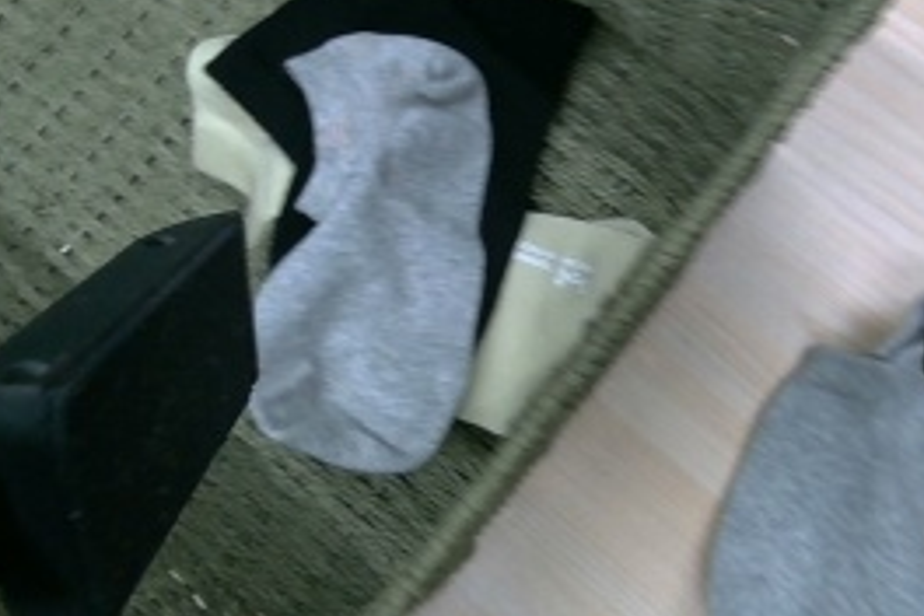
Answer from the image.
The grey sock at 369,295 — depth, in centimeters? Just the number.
23.8

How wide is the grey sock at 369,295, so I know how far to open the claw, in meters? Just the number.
0.058

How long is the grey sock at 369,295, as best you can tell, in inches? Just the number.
5.5

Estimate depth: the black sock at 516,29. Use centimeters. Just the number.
28.6

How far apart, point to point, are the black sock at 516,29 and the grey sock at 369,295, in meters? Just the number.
0.115

